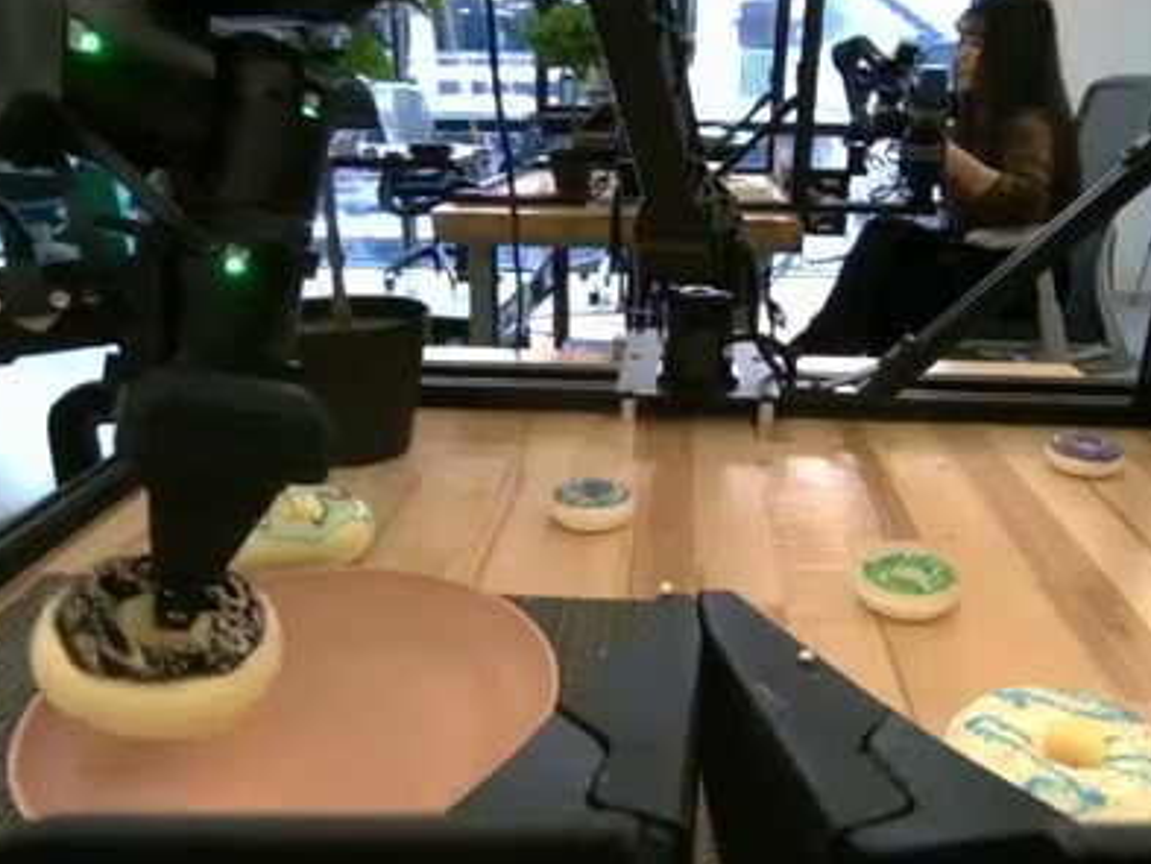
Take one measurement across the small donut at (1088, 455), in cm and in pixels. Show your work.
Physical span ≈ 5.5 cm
Edges: (1047, 455), (1126, 455)
Apparent span = 1126 − 1047 = 79 px
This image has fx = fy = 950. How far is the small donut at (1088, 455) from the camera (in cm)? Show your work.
Distance from the camera = focal length × physical span ÷ apparent span = 950 × 5.5 ÷ 79 = 66.1 cm
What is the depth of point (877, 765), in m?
0.065
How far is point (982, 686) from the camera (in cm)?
40.8
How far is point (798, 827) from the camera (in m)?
0.066
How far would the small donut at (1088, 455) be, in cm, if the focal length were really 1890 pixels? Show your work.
Distance from the camera = focal length × physical span ÷ apparent span = 1890 × 5.5 ÷ 79 = 131.6 cm
